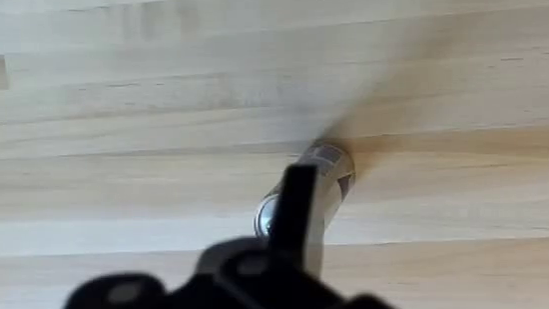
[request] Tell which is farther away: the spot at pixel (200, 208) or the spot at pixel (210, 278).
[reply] The spot at pixel (200, 208)
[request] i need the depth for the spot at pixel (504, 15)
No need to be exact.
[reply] 58cm
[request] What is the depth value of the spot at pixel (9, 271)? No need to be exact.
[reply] 79cm
